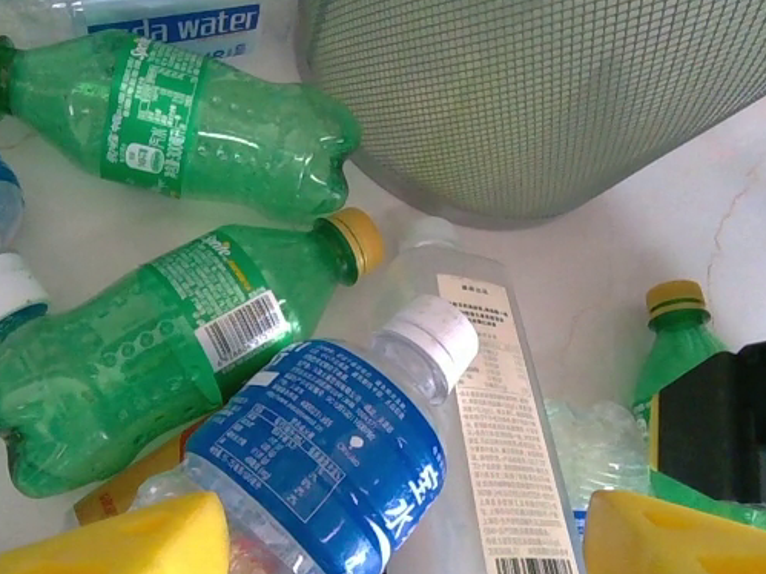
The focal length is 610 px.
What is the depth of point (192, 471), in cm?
15.2
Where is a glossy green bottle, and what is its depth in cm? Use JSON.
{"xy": [82, 384], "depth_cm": 19.2}
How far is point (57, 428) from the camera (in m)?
0.188
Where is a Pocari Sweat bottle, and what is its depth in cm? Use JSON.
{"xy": [324, 459], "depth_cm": 14.9}
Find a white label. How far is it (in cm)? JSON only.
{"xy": [528, 559], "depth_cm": 18.3}
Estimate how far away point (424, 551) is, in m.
0.186
